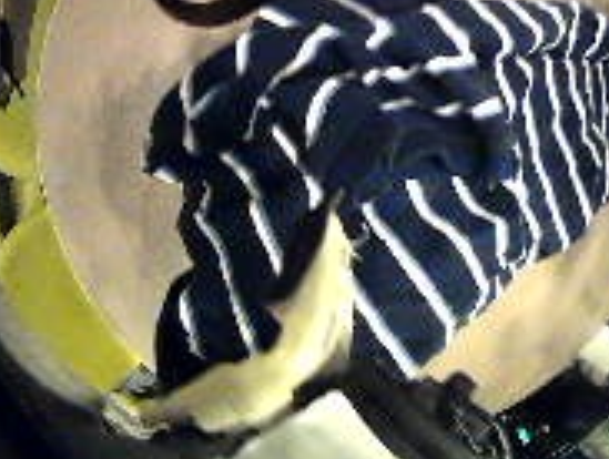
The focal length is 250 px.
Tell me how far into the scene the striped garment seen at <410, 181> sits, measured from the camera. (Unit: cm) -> Around 12.8 centimeters
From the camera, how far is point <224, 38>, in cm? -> Around 11.9 centimeters
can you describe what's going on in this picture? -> a crumpled navy cloth with white stripes is lying on a beige surface with a rounded edge. there's a pale yellowish piece in front of it, some dark equipment along the bottom, and bright yellow areas at the left. the picture is fairly blurry.
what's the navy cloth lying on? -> a beige, round-edged surface
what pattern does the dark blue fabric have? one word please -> striped
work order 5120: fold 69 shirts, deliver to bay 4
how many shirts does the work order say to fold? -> it says to fold 69 shirts.
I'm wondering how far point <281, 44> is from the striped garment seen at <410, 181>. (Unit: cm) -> Around 9.5 centimeters
